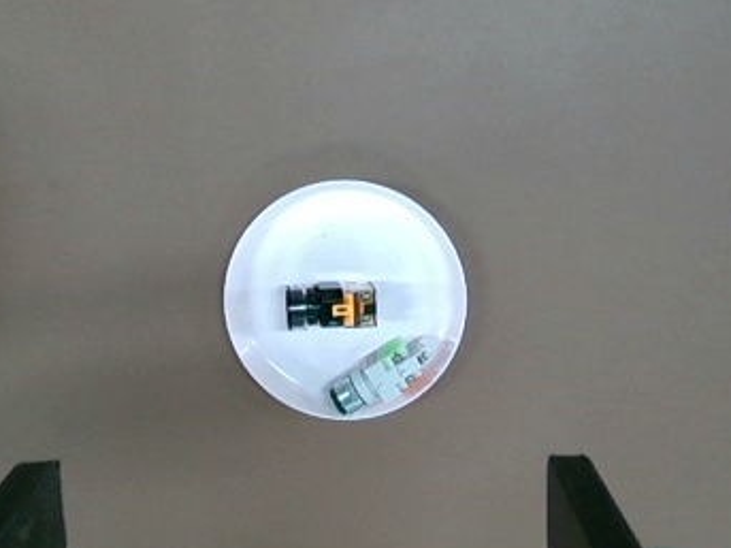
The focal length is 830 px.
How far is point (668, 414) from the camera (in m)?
0.64
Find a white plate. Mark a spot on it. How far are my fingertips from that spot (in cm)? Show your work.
Where the fingertips would meet: at (304, 474), depth ≈ 16.4 cm
White plate: at (333, 229), depth ≈ 63.9 cm
Forward = object depth − fingertip depth = 63.9 − 16.4 = 47.5 cm
Right of the fingertips ≈ -0.8 cm
Down from the fingertips ≈ -1.7 cm
Distance = √(forward² + right² + down²) = √(47.5² + (-0.8)² + (-1.7)²) = 47.5 cm
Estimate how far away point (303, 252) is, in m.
0.64
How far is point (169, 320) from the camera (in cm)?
64.9
